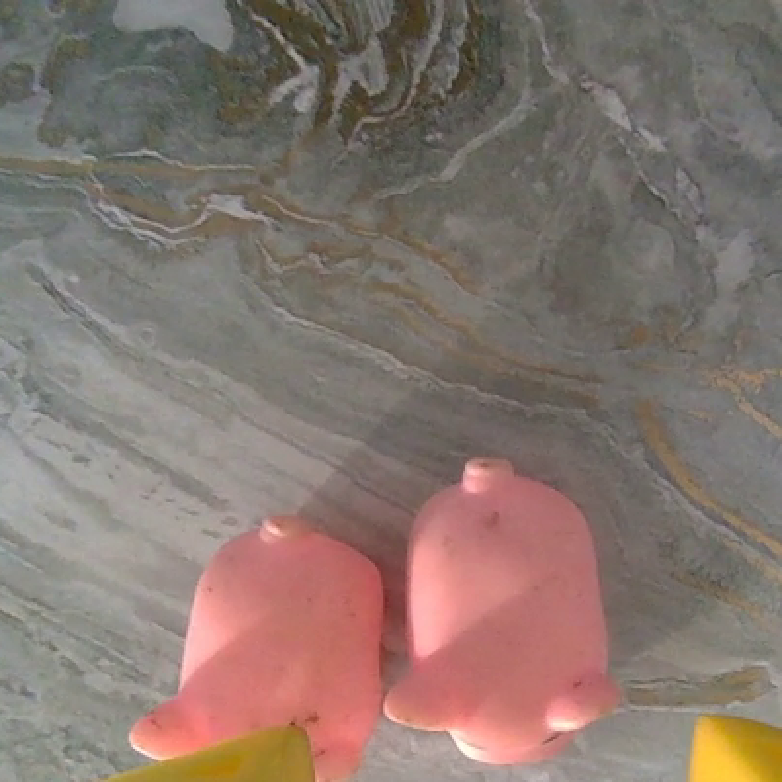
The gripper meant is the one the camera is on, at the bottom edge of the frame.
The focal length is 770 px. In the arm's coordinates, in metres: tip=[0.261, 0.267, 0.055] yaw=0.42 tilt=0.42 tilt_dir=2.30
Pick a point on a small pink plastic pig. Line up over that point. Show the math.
Small pink plastic pig: pixel (505, 675)
Spot straight below the gripper: (515, 715)
Gap right in the picture ≈ -0.002 m
Gap up in the picture ≈ 0.006 m
Picture right, in the arm's axes = (cos(yaw), sin(yaw)) = (cos(0.42), sin(0.42)) = (0.913, 0.408)
Picture up, in the arm's axes = (-sin(yaw), cos(yaw)) = (-0.408, 0.913)
Move = gap right × picture right + gap up × picture up = -0.002 × (0.913, 0.408) + 0.006 × (-0.408, 0.913) = (-0.004, 0.005) m
Target = tip + move = (0.261, 0.267) + (-0.004, 0.005) = (0.257, 0.272) m
Length of the move = √((-0.004)² + 0.005²) = 0.006 m
Already lined up (within 0.02 m)? 0.006 < 0.02, so yes
